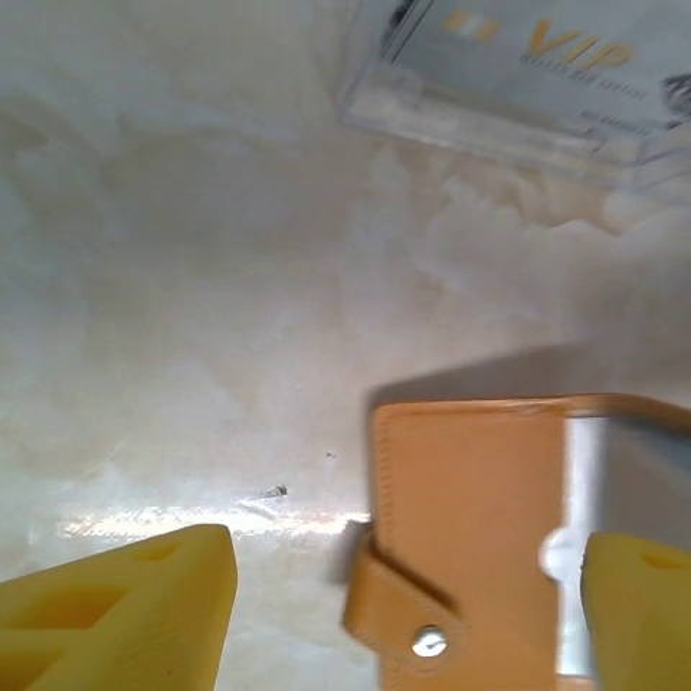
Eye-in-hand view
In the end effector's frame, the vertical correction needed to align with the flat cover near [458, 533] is 5.8 cm down.
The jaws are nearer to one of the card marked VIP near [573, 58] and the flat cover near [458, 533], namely the flat cover.
